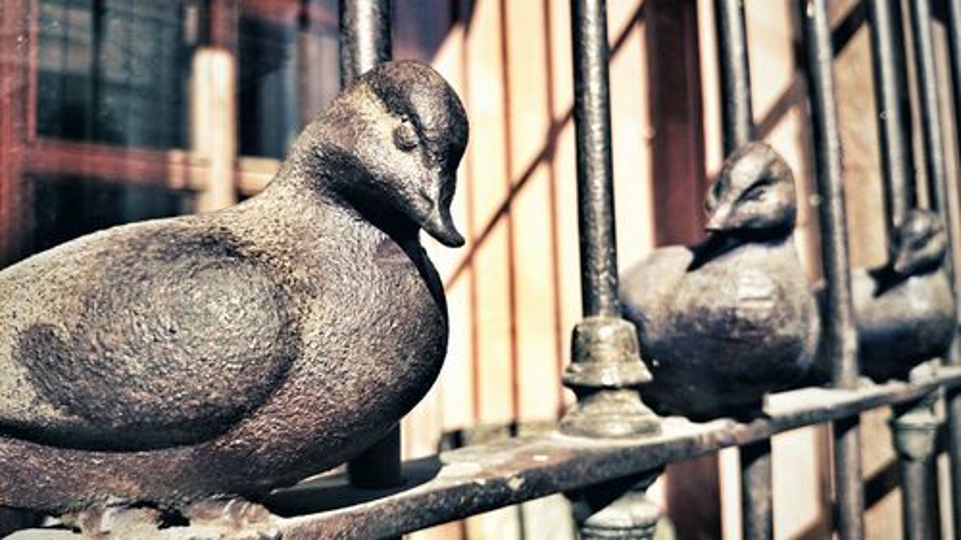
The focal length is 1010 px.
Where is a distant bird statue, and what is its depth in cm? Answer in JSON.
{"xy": [727, 298], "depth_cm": 49.4}
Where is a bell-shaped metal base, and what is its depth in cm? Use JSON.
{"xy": [608, 381], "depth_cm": 46.8}
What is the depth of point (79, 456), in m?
0.332
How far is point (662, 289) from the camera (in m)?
0.528
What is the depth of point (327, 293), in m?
0.349
